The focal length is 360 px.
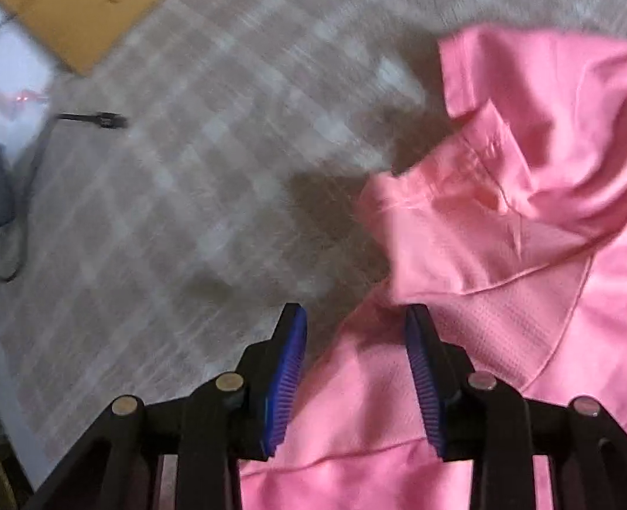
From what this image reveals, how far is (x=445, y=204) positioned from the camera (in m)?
0.13

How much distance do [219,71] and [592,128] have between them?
191 millimetres

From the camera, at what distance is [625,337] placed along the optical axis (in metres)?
0.10

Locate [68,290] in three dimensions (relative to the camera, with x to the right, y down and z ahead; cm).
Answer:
(-15.5, 2.6, 18.9)

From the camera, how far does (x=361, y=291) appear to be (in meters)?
0.14

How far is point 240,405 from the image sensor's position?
0.248 feet

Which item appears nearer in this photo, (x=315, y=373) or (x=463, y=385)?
(x=463, y=385)

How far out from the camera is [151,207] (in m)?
0.18

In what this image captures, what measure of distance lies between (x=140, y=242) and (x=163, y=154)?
0.05 meters

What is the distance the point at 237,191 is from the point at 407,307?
9.1 cm

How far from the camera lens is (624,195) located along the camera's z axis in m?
0.10

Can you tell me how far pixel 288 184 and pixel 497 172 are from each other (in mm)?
86

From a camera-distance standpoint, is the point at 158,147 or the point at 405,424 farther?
the point at 158,147

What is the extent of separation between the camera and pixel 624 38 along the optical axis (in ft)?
0.35

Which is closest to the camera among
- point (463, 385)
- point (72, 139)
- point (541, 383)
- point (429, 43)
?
point (463, 385)

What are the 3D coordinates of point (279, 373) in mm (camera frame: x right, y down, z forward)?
(-9, 30, 86)

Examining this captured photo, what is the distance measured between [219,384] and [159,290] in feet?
0.34

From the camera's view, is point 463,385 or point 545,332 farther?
point 545,332

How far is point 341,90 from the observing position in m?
0.15

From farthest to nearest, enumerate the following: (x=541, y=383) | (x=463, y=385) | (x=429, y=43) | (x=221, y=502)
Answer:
(x=429, y=43), (x=541, y=383), (x=463, y=385), (x=221, y=502)

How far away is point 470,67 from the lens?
12.7cm

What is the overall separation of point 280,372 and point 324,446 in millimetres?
63

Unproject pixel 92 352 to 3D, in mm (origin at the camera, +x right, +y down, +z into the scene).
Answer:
(-130, 59, 177)
